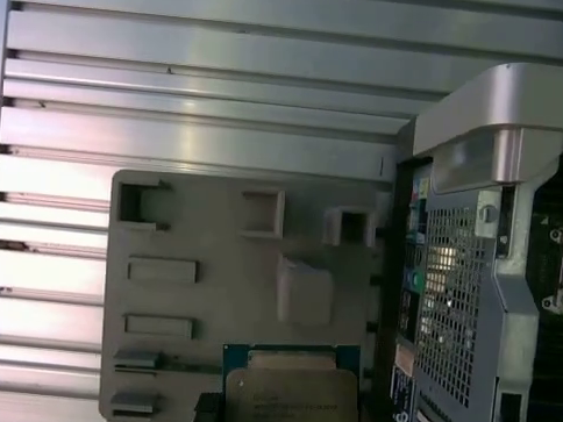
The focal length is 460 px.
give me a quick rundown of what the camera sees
A grey plate with several raised holders sits on a ribbed metal surface. A CPU with a metal lid is at the bottom edge, close to the camera. On the right is part of a computer chassis with a perforated metal panel and some electronics.

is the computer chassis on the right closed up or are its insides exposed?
Its insides are exposed, with boards and connectors visible.

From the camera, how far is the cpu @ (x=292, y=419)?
145 mm

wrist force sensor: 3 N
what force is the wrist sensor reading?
3 N

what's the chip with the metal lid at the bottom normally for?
Running a computer's processing

